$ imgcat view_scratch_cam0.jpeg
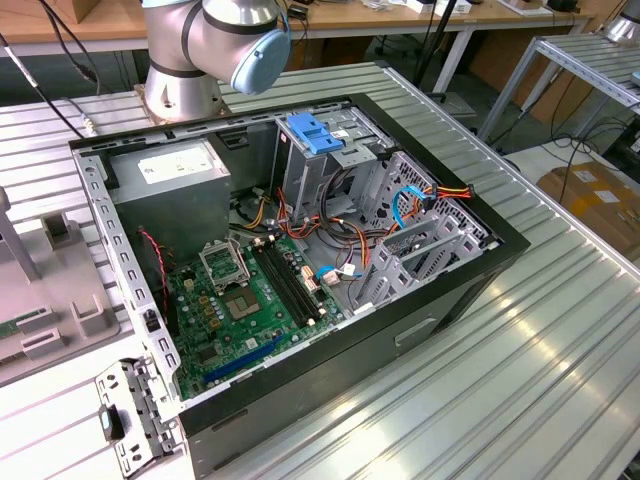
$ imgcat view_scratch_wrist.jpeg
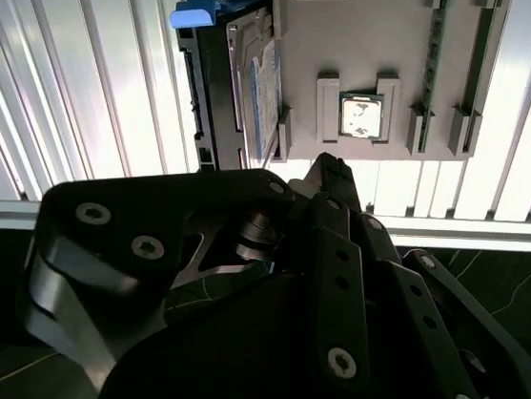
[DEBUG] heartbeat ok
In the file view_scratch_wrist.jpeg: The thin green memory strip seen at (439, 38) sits 26.7 centimeters from the camera.
